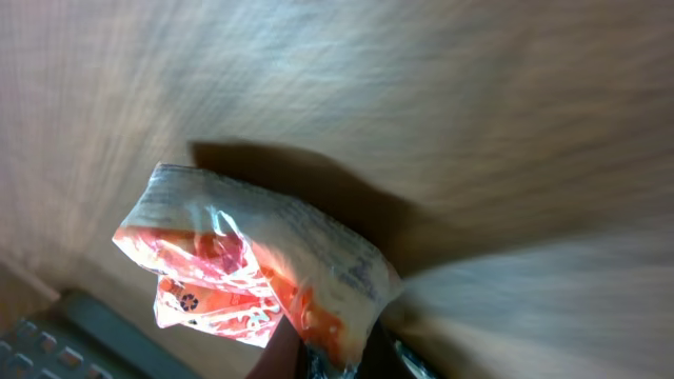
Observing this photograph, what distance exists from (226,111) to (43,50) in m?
0.064

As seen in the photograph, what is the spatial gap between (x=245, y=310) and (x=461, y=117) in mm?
78

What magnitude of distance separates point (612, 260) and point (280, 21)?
0.075 metres

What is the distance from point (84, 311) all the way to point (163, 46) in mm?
393

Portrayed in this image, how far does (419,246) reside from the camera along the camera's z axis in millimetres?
83

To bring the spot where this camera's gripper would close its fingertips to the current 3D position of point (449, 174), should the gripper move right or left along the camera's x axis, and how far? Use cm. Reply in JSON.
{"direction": "right", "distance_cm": 2.3}

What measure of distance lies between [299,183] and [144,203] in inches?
1.60

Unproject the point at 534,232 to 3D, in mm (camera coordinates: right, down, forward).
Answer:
(39, 9, 66)

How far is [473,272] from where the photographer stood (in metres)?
0.081

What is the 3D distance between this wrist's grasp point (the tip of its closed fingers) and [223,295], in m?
0.032

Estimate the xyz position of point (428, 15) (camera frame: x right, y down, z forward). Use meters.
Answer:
(0.014, -0.026, 0.050)

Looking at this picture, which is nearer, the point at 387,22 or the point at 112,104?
the point at 387,22

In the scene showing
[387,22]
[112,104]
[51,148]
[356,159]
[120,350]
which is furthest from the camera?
[120,350]

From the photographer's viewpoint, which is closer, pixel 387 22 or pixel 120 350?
pixel 387 22

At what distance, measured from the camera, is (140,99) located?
3.66 inches

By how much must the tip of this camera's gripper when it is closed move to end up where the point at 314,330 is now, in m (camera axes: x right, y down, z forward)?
(-0.004, -0.006, -0.026)

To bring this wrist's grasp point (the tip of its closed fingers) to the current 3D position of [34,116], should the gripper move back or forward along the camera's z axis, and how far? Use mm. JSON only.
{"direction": "forward", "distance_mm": 34}

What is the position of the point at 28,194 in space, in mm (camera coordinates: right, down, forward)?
(-180, 4, 200)

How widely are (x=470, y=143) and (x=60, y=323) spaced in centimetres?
43.7

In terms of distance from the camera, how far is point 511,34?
47mm

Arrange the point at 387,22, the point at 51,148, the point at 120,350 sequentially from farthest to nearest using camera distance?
the point at 120,350 > the point at 51,148 > the point at 387,22

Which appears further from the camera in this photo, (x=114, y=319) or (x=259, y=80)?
(x=114, y=319)

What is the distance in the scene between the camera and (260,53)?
0.067 metres

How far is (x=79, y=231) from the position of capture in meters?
0.205

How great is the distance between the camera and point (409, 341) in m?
0.117

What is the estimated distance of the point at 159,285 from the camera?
4.07 inches

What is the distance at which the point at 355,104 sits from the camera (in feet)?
0.214
